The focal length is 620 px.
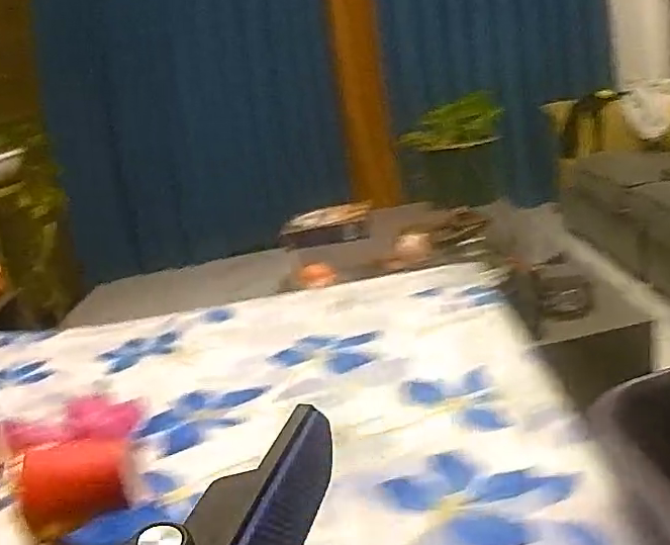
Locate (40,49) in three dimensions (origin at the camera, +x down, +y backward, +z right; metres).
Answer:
(-1.261, -3.288, -1.842)

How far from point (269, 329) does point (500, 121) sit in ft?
9.98

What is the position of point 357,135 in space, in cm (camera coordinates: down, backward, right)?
(-75.2, -343.0, 10.8)

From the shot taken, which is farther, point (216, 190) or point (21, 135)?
point (216, 190)

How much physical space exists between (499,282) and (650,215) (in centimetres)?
109.3

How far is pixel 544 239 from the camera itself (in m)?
1.57

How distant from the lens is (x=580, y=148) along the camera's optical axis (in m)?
2.64

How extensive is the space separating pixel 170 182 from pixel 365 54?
1.32 metres

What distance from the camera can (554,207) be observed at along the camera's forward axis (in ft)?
10.94

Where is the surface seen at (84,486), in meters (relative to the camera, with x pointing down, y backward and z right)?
(0.131, -0.360, -0.166)

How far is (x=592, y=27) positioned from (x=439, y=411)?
3.42 metres

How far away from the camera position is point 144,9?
127.46 inches

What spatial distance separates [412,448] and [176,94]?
331.7 centimetres

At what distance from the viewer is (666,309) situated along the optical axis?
184.6cm

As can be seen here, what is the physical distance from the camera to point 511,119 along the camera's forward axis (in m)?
3.38

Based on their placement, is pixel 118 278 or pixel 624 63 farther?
pixel 118 278

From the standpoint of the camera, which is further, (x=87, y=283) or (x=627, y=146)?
(x=87, y=283)

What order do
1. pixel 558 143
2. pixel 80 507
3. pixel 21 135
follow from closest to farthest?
pixel 80 507 < pixel 21 135 < pixel 558 143

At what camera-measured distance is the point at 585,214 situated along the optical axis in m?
2.53

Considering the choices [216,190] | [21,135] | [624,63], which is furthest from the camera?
[216,190]

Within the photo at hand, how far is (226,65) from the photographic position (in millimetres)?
3332

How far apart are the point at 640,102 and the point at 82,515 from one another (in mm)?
2788

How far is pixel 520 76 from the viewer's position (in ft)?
10.85
